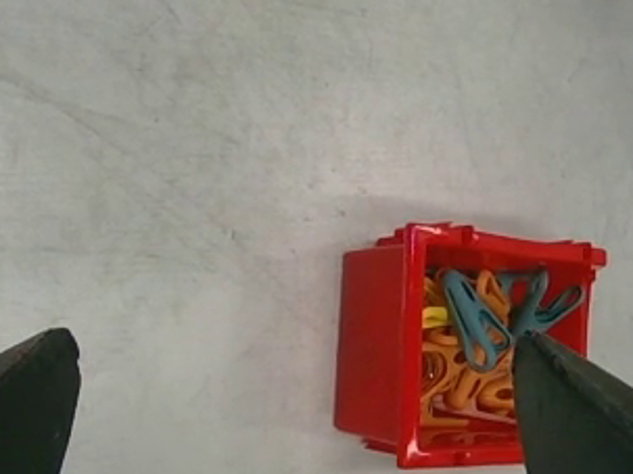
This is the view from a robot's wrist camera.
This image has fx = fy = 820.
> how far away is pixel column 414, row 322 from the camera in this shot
About 40.1 centimeters
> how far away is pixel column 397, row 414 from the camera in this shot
About 40.0 centimeters
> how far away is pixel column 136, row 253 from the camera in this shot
About 41.1 centimeters
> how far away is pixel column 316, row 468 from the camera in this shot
About 45.4 centimeters
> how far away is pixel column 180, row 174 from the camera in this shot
About 42.6 centimeters
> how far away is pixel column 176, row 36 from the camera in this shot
About 43.0 centimeters
